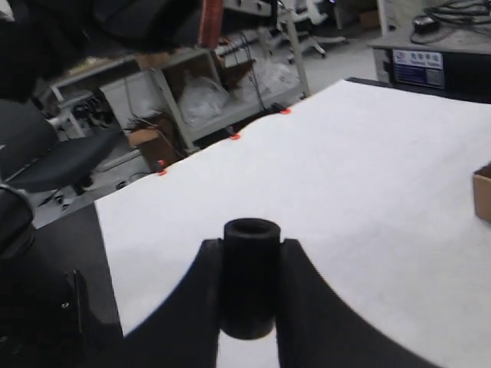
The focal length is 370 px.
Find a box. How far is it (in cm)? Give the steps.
Position in the image: (478, 180)
Edges: (481, 168), (481, 218)
Size in pixels = 218 - 168 = 50 px
Actual size ~ 5.2 cm
Distance = focal length * actual size / size in pixels = 370 * 5.2 / 50 = 38.5 cm
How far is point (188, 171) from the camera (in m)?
0.71
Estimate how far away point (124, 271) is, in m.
0.50
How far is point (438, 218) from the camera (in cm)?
40.8
